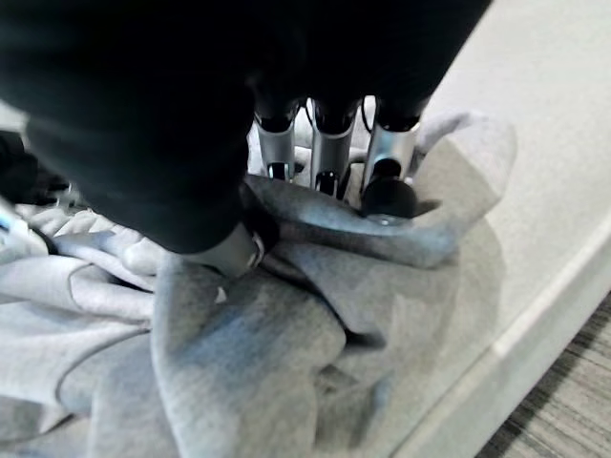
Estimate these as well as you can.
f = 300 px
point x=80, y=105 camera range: 4.7 cm
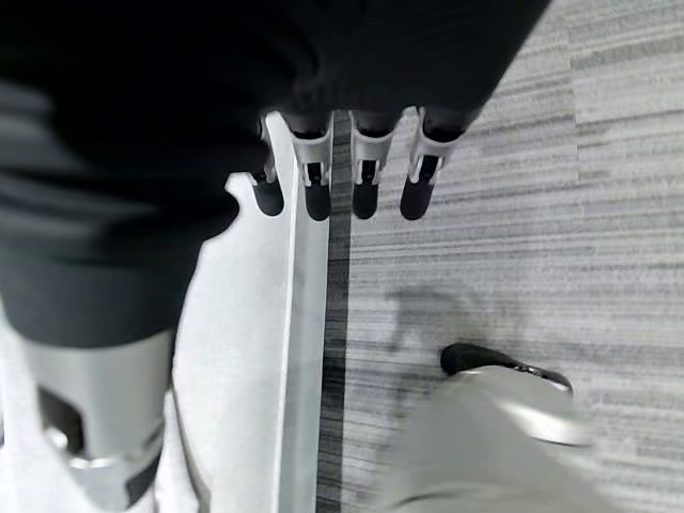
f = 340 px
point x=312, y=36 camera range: 5.7 cm
